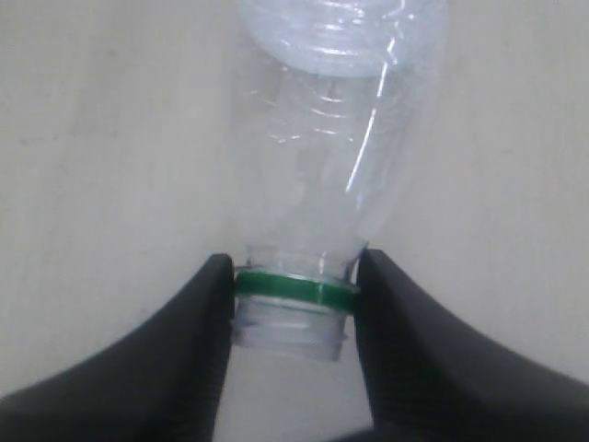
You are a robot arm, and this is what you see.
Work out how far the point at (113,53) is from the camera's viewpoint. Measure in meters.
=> 0.19 m.
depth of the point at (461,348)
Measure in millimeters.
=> 75 mm.
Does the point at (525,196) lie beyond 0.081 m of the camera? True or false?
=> True.
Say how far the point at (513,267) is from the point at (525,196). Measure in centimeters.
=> 3 cm.
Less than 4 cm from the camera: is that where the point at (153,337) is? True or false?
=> False.
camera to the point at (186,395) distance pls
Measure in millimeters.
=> 74 mm.
